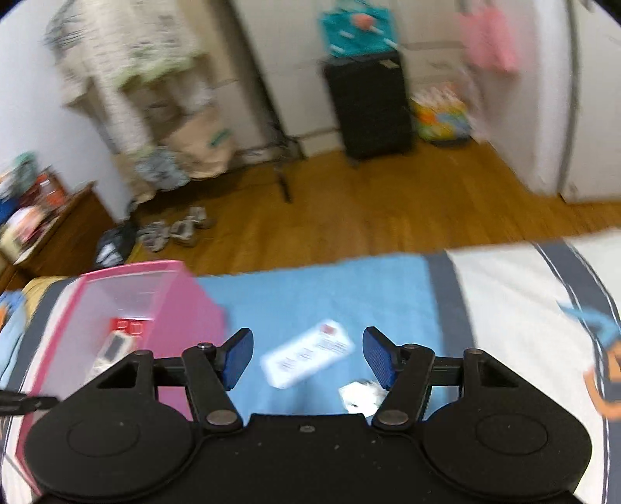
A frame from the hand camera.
<question>In this picture, how far from the camera is the surface at (226, 240)? Roughly is fine. Don't use digits.</question>
<answer>one hundred twenty centimetres</answer>
<question>what's the real distance the surface at (228, 141) to the surface at (226, 240)
Roughly is fine. Don't use digits.</question>
<answer>fifty-three centimetres</answer>
<question>Estimate the real-world distance between the surface at (522, 249) and the surface at (106, 198). Roughly is fine. Don't use digits.</question>
<answer>one hundred seventy-seven centimetres</answer>
<question>I need to know: is the surface at (469, 292) nearer the camera than the surface at (350, 63) is? Write 1 for yes and 0 for no.</question>
<answer>1</answer>
<question>How far off is the surface at (228, 141) from whoever took this picture? Roughly is fine. Don't use digits.</question>
<answer>one hundred thirty-one centimetres</answer>
<question>How far into the scene is the surface at (106, 198), counting from the camera? Roughly is fine. Don't use digits.</question>
<answer>one hundred thirty centimetres</answer>
<question>Which sits further from the lens, the surface at (197, 138) or the surface at (522, 249)?</question>
<answer>the surface at (197, 138)</answer>
<question>If I drew a straight line from the surface at (350, 63) to the surface at (469, 292), how long would it be? Roughly is fine. Don't use digits.</question>
<answer>one hundred eleven centimetres</answer>
